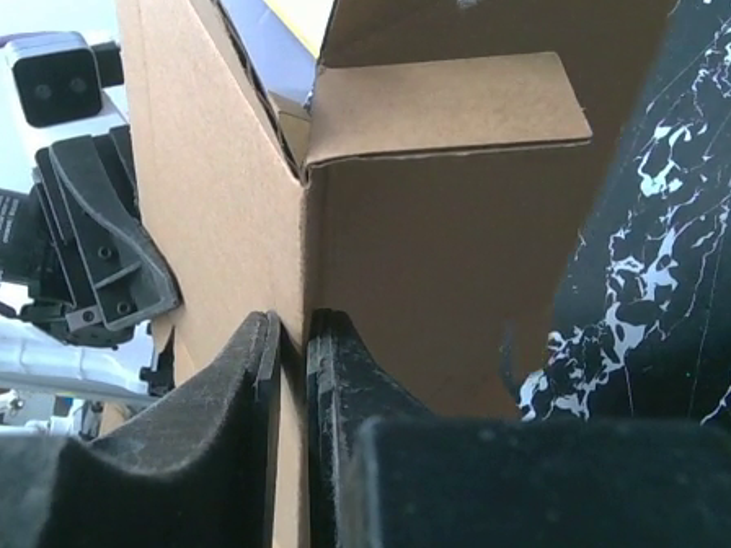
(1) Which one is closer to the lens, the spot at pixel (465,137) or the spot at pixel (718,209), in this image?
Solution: The spot at pixel (465,137).
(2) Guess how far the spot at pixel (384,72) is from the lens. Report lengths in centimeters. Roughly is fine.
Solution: Approximately 13cm.
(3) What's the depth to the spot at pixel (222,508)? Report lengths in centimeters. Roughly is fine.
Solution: 6cm or so.
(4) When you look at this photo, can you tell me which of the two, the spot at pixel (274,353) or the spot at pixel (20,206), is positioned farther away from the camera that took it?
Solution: It's the spot at pixel (20,206).
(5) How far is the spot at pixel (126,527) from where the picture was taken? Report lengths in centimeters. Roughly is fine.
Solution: The spot at pixel (126,527) sits about 4cm away.
